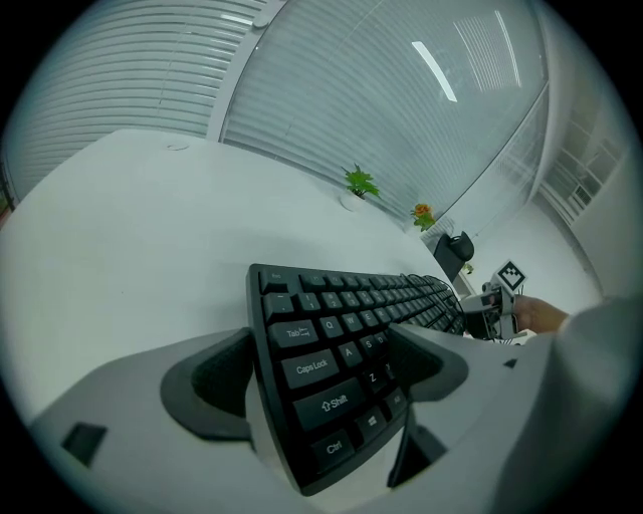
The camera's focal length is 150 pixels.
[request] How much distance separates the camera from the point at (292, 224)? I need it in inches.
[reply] It's roughly 9.0 inches from the lens.
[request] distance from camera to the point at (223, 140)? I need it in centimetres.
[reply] Looks like 27.1 centimetres.
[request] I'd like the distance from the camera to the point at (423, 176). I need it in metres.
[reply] 0.537 metres or so.
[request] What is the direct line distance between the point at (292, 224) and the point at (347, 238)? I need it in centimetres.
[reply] About 11.9 centimetres, straight-line.
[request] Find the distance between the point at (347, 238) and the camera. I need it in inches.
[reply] It's about 11.8 inches away.
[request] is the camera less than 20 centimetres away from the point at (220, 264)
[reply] Yes.
